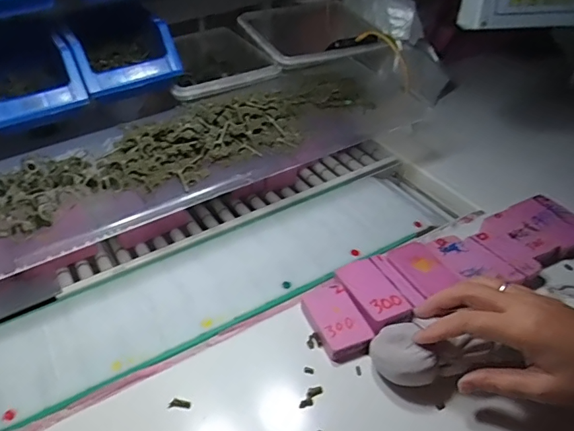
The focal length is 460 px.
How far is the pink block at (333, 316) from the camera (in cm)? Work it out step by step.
Opposite edges: (317, 286), (357, 356)
Physical span: about 8.0 cm
Span in the image = sqrt((357 - 317)^2 + (356 - 286)^2) = 81 px
Depth = focal length * physical span / span in the image = 460 * 8.0 / 81 = 45.4 cm
